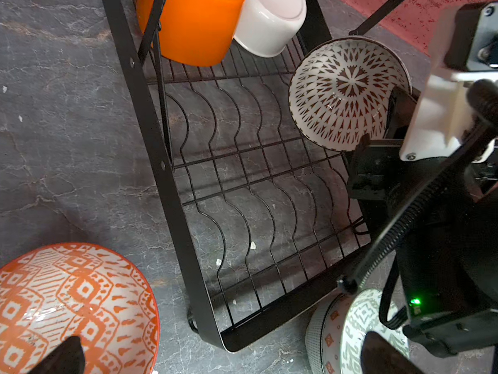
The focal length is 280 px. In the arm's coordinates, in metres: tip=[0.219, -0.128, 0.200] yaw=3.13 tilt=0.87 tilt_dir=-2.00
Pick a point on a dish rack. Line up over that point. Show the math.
Dish rack: pixel (268, 226)
Where the gripper would land: (142, 315)
Error right in the image ≈ 0.159 m
Error up in the image ≈ 0.083 m
Image right, in the arm's axes = (cos(yaw), sin(yaw)) = (cos(3.13), sin(3.13)) = (-1.000, 0.012)
Image up, in the arm's axes = (-sin(yaw), cos(yaw)) = (-0.012, -1.000)
Move = error right × image right + error up × image up = 0.159 × (-1.000, 0.012) + 0.083 × (-0.012, -1.000) = (-0.160, -0.081) m
New position = tip + move = (0.219, -0.128) + (-0.160, -0.081) = (0.059, -0.209) m
Distance to move = √((-0.160)² + (-0.081)²) = 0.179 m
Lined up to begin with (within 0.02 m)? 0.179 ≥ 0.02, so no
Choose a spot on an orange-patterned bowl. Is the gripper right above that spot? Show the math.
Orange-patterned bowl: pixel (69, 289)
Where the gripper would land: (142, 315)
Error right in the image ≈ -0.051 m
Error up in the image ≈ 0.016 m
Image right, in the arm's axes = (cos(yaw), sin(yaw)) = (cos(3.13), sin(3.13)) = (-1.000, 0.012)
Image up, in the arm's axes = (-sin(yaw), cos(yaw)) = (-0.012, -1.000)
Move = error right × image right + error up × image up = -0.051 × (-1.000, 0.012) + 0.016 × (-0.012, -1.000) = (0.051, -0.017) m
New position = tip + move = (0.219, -0.128) + (0.051, -0.017) = (0.270, -0.145) m
Distance to move = √(0.051² + (-0.017)²) = 0.054 m
Lined up (within 0.02 m)? 0.054 ≥ 0.02, so no
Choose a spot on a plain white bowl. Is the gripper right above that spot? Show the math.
Plain white bowl: pixel (273, 8)
Where the gripper would land: (142, 315)
Error right in the image ≈ 0.124 m
Error up in the image ≈ 0.311 m
Image right, in the arm's axes = (cos(yaw), sin(yaw)) = (cos(3.13), sin(3.13)) = (-1.000, 0.012)
Image up, in the arm's axes = (-sin(yaw), cos(yaw)) = (-0.012, -1.000)
Move = error right × image right + error up × image up = 0.124 × (-1.000, 0.012) + 0.311 × (-0.012, -1.000) = (-0.128, -0.310) m
New position = tip + move = (0.219, -0.128) + (-0.128, -0.310) = (0.091, -0.438) m
Distance to move = √((-0.128)² + (-0.310)²) = 0.335 m
Lined up (within 0.02 m)? 0.335 ≥ 0.02, so no
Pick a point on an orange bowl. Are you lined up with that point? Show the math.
Orange bowl: pixel (199, 19)
Where the gripper would land: (142, 315)
Error right in the image ≈ 0.030 m
Error up in the image ≈ 0.250 m
Image right, in the arm's axes = (cos(yaw), sin(yaw)) = (cos(3.13), sin(3.13)) = (-1.000, 0.012)
Image up, in the arm's axes = (-sin(yaw), cos(yaw)) = (-0.012, -1.000)
Move = error right × image right + error up × image up = 0.030 × (-1.000, 0.012) + 0.250 × (-0.012, -1.000) = (-0.033, -0.250) m
New position = tip + move = (0.219, -0.128) + (-0.033, -0.250) = (0.186, -0.378) m
Distance to move = √((-0.033)² + (-0.250)²) = 0.252 m
Lined up (within 0.02 m)? 0.252 ≥ 0.02, so no
